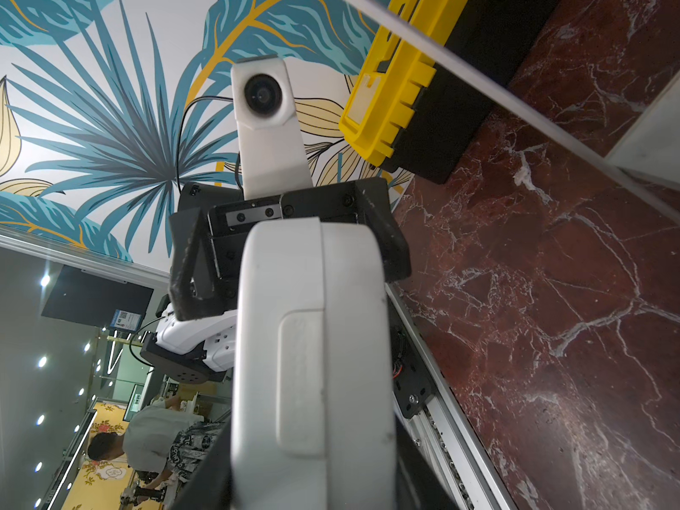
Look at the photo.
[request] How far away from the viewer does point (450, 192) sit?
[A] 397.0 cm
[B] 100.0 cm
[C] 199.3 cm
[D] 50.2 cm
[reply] D
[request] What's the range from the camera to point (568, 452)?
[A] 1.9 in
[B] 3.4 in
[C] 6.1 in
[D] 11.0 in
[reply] D
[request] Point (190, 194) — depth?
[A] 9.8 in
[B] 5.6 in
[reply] A
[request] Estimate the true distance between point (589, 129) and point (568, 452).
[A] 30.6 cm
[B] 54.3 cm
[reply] A
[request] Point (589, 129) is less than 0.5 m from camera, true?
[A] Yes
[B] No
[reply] A
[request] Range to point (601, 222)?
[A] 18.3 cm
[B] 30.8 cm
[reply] B
